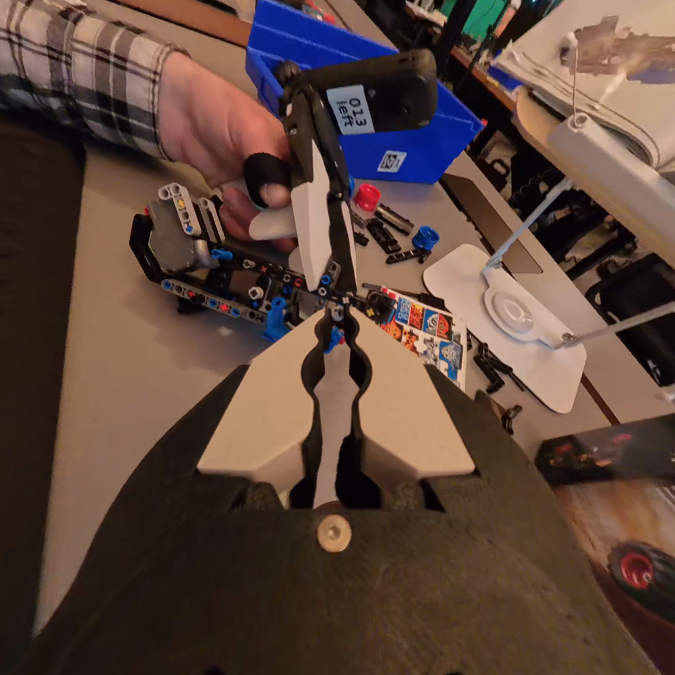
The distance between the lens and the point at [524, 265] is 46.9cm.
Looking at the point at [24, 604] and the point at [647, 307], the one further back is the point at [647, 307].
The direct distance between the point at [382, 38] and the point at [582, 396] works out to 109.7cm.
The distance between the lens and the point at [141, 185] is 26.7cm.
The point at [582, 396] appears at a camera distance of 34.3cm.
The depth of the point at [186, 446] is 6.8cm.
